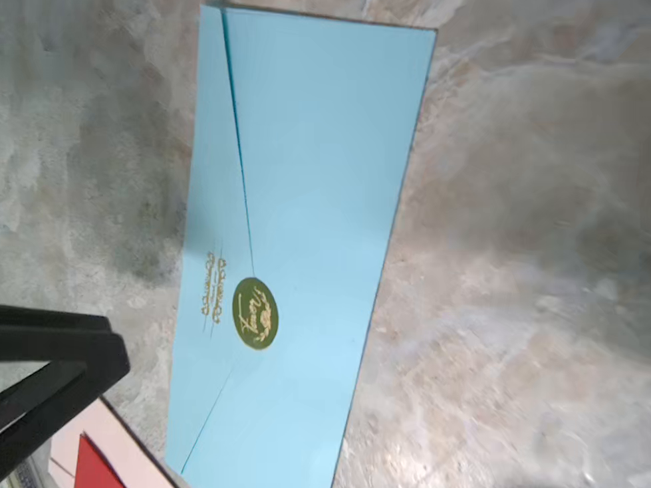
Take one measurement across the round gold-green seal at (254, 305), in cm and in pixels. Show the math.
Actual size ≈ 3.0 cm
Endpoints: (250, 277), (261, 349)
Size in the image = √((261 - 250)² + (349 - 277)²) = 73 px
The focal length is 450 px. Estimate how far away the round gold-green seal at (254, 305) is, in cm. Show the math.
Distance from the camera = focal length × actual size / size in the image = 450 × 3.0 / 73 = 18.5 cm
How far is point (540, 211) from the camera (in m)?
0.126
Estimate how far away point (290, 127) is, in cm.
17.3
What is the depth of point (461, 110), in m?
0.132
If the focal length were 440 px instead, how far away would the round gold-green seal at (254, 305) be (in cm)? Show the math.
Distance from the camera = focal length × actual size / size in the image = 440 × 3.0 / 73 = 18.1 cm
